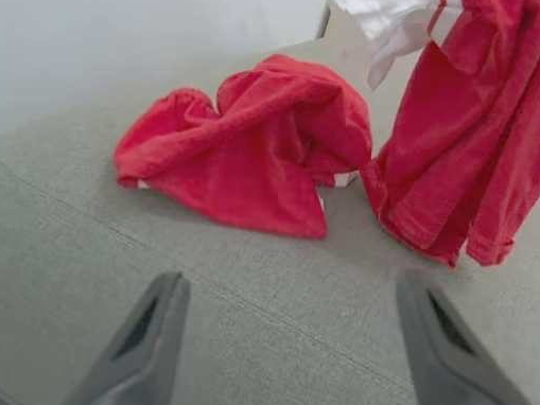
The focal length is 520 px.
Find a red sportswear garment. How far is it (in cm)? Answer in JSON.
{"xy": [238, 158], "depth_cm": 39.6}
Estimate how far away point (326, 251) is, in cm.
39.4
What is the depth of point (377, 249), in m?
0.41
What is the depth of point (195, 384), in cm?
37.0
